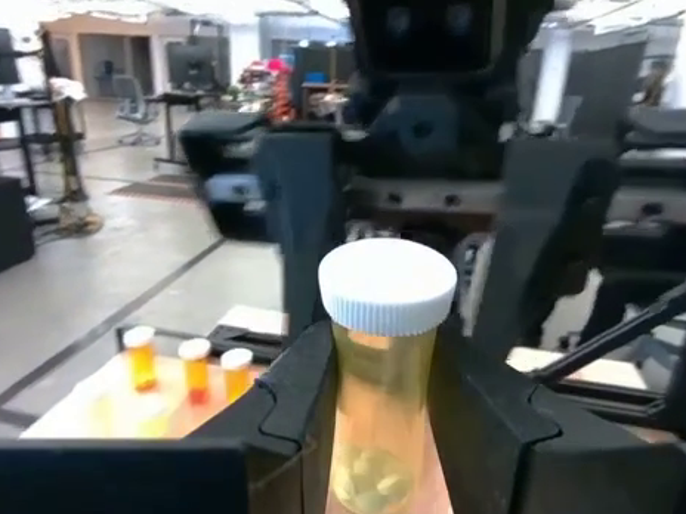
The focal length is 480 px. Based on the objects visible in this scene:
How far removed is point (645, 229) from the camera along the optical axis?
0.155 meters

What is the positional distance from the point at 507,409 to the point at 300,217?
10.3 centimetres

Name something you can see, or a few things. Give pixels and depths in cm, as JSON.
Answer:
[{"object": "yellow bottle", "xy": [385, 408], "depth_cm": 9.5}]

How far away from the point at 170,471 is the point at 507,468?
4.7 cm

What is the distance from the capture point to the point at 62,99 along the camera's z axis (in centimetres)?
383.0

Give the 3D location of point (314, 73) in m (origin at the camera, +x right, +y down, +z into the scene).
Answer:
(-0.322, -2.060, 5.381)

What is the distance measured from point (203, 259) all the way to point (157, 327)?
941mm

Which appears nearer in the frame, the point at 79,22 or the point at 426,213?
the point at 426,213

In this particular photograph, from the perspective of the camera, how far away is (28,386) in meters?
2.030

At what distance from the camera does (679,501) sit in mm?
36

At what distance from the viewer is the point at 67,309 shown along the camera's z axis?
2.667 meters

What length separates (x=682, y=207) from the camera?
5.60 inches

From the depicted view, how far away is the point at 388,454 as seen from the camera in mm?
100

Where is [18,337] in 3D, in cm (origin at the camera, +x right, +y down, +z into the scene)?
(-162.7, 40.4, 237.8)

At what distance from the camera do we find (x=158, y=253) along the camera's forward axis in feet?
11.402

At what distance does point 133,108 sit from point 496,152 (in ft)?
20.584

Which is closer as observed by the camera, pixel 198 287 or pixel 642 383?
pixel 642 383

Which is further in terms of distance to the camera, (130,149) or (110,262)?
(130,149)
